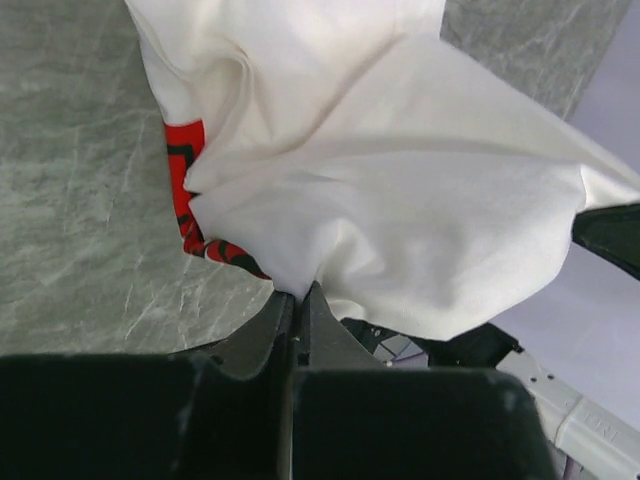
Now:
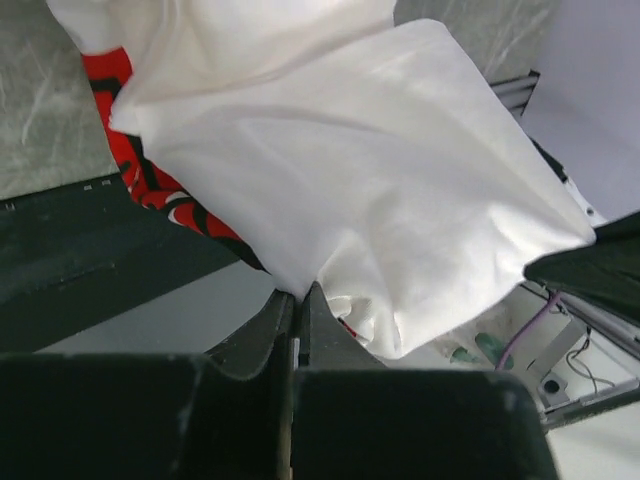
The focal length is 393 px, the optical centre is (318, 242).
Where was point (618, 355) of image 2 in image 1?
out of view
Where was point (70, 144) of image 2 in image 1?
[154, 336]
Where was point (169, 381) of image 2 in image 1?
on the gripper
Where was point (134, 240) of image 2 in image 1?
hidden
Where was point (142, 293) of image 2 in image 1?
hidden
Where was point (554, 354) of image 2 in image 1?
out of view
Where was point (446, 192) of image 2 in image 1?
hidden
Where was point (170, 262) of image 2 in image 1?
hidden
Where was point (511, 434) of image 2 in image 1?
on the gripper
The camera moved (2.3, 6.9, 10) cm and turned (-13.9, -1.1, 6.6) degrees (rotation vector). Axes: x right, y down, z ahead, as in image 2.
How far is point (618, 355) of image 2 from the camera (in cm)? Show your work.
In image 1: out of view, so can't triangulate
Estimated depth: about 62.7 cm
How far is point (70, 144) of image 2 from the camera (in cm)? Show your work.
In image 1: (154, 336)
Lens distortion: small
Corrected for the turn = (154, 336) rotated by (13.9, 1.1, -6.6) degrees = (174, 256)
Disparity in y = 256 - 144 = 112 px
Pixels from centre = 256 - 242 = 14 px
Depth = (focal length * move down - pixels from centre * move ahead) / disparity = (393 * 6.9 - 14 * 10) / 112 = (2711.7 - 140) / 112 = 2571.7 / 112 = 23.0 cm
